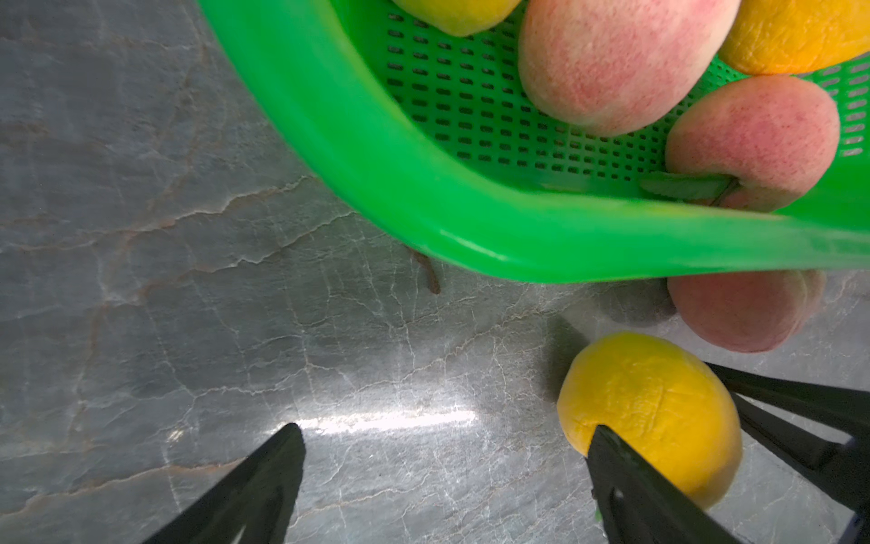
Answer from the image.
Which way, left or right, is the wrong direction to pan the camera to centre the blushed peach near <759, 131>?
Options: right | left
Answer:
left
In an unaltered print of this photo, which half, left or right, should you tell a friend to check for the blushed peach near <759, 131>?
Options: left | right
Answer:
right
